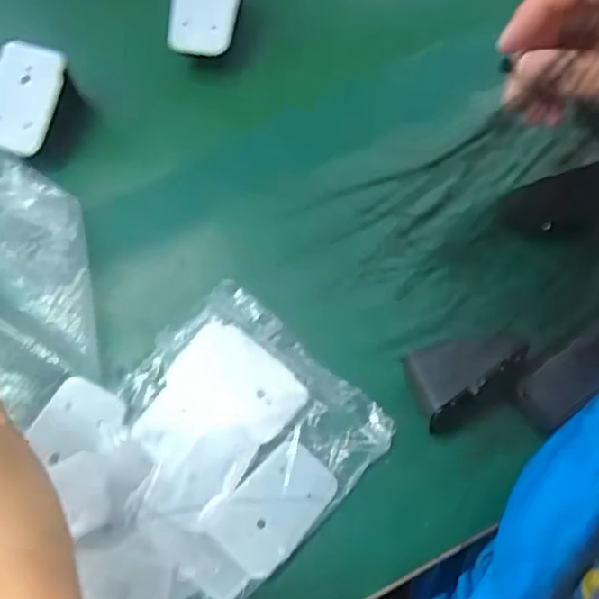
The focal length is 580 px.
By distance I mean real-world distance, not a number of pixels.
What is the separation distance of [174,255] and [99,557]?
181 millimetres

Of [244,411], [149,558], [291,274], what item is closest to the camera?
[149,558]

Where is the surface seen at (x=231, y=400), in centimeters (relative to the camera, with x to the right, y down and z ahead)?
(-4.0, 5.9, 33.9)

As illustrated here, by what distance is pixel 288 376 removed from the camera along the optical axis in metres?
0.340

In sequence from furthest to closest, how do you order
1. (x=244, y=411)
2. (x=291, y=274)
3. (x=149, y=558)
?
(x=291, y=274)
(x=244, y=411)
(x=149, y=558)

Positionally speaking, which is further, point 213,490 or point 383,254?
point 383,254

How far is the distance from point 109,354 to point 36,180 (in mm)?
136

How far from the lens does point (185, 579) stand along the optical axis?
0.302 meters

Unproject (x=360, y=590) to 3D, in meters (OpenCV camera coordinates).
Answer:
(0.034, 0.160, 0.310)

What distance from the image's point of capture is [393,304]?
0.359 m

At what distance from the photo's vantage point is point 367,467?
327mm

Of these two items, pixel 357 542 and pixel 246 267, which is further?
pixel 246 267

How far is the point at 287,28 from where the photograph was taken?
784 mm

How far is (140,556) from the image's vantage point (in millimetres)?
305

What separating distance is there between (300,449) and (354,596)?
85mm

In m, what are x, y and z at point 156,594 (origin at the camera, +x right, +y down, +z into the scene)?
(-0.074, 0.152, 0.297)

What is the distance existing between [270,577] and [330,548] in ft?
0.117

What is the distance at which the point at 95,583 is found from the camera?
0.297m

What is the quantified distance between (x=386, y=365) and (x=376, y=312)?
34 mm

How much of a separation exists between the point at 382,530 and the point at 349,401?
0.245 feet

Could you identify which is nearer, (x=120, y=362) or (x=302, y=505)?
(x=302, y=505)

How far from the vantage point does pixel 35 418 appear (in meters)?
0.342

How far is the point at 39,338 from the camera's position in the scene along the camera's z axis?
1.186ft
